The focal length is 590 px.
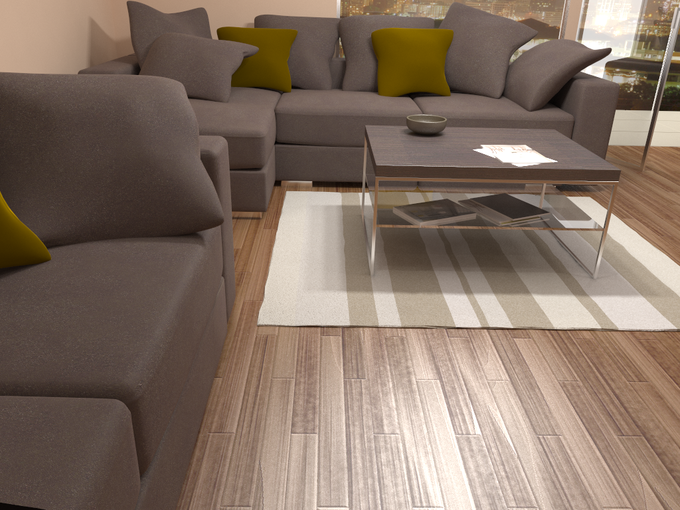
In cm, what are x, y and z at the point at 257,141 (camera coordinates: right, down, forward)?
(-47, -64, 333)

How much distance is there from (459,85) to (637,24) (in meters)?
1.51

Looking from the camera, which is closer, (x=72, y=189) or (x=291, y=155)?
(x=72, y=189)

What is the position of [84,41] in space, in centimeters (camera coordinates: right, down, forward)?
(-191, -160, 441)

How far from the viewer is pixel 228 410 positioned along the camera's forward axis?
1.93 meters

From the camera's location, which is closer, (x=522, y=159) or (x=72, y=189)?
(x=72, y=189)

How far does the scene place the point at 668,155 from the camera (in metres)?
5.28

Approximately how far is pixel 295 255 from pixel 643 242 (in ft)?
6.48

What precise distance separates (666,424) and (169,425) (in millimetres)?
1567

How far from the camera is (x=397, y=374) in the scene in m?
2.13

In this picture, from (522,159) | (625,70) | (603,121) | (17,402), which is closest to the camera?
(17,402)

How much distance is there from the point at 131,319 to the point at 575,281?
2199mm

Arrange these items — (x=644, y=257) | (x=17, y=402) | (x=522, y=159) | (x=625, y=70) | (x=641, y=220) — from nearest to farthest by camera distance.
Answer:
(x=17, y=402), (x=522, y=159), (x=644, y=257), (x=641, y=220), (x=625, y=70)

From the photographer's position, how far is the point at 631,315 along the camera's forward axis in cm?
256

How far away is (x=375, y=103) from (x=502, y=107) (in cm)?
87

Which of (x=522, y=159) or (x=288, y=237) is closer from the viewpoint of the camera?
(x=522, y=159)

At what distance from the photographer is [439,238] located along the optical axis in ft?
10.9

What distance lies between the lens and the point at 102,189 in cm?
172

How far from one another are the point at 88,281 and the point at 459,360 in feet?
4.45

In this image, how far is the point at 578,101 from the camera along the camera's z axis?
3.93 metres

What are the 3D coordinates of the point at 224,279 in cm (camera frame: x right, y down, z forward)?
(-43, 9, 221)

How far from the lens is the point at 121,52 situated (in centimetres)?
510

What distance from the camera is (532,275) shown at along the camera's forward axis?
9.54ft
